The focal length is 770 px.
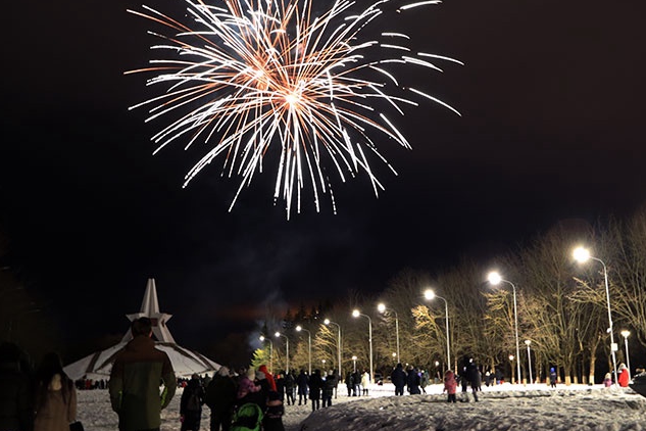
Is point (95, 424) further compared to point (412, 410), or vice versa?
point (95, 424)

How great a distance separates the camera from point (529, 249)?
74988 millimetres

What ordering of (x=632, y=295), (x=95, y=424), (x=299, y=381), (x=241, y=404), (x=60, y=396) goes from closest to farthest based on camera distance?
(x=60, y=396) < (x=241, y=404) < (x=95, y=424) < (x=299, y=381) < (x=632, y=295)

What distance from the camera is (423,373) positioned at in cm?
5123

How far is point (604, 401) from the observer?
948 inches

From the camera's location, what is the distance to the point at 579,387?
4618cm

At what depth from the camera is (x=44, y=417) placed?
8.26 m

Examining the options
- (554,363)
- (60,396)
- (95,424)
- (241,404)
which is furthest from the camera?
(554,363)

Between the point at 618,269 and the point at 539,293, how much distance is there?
35.3 feet

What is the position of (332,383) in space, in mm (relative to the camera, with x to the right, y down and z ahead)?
(434, 8170, 38391)

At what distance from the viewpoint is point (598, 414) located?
1760cm

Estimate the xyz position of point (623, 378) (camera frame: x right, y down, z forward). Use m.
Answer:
(15.85, 8.56, 41.96)

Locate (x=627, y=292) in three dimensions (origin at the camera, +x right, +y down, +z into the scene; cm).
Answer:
(2287, 575, 5937)

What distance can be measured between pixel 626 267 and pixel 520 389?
21.2 m

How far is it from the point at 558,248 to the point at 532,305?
5.59 metres

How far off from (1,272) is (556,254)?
51807mm

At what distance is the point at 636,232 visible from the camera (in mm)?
60025

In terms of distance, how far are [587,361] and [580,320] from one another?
11543 millimetres

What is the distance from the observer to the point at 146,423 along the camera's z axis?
8.96 m

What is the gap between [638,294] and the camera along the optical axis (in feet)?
195

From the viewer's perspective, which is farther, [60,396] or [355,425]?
[355,425]

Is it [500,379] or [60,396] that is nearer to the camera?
[60,396]

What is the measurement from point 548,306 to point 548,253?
4798mm
